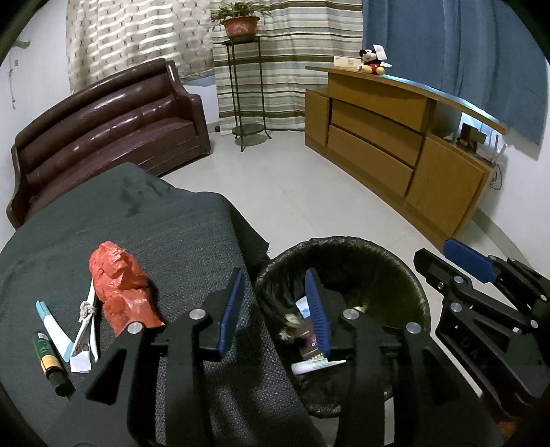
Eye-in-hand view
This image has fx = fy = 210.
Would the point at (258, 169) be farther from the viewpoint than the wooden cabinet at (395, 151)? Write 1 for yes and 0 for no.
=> 1
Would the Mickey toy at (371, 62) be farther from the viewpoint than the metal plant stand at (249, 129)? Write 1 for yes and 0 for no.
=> 0
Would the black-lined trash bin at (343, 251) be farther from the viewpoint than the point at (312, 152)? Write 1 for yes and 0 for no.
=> 0
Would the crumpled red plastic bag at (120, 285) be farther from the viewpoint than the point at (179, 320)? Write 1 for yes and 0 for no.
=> 1
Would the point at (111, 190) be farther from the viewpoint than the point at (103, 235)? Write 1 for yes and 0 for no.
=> 1
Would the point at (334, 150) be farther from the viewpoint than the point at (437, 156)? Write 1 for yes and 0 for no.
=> 1
